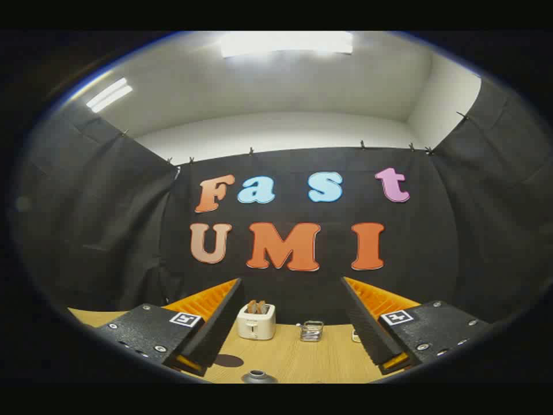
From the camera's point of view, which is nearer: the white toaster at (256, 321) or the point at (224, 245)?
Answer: white toaster at (256, 321)
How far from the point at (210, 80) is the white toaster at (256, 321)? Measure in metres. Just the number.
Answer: 2.292
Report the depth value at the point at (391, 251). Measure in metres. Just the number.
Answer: 0.828
